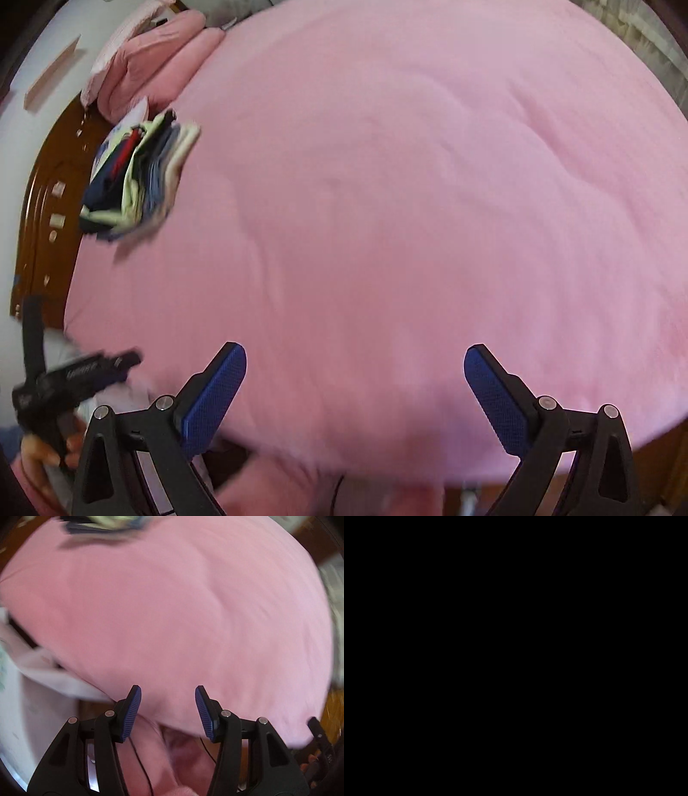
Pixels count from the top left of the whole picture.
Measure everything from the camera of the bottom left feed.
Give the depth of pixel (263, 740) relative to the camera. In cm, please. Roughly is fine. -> ~4 centimetres.
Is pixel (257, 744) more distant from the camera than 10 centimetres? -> No.
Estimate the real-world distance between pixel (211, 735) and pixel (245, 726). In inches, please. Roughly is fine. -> ~1 inch.
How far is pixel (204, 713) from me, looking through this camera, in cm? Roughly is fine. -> ~8 centimetres.
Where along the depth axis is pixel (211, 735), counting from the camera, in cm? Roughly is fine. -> ~6 centimetres.
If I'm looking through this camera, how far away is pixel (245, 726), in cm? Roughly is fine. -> ~6 centimetres.
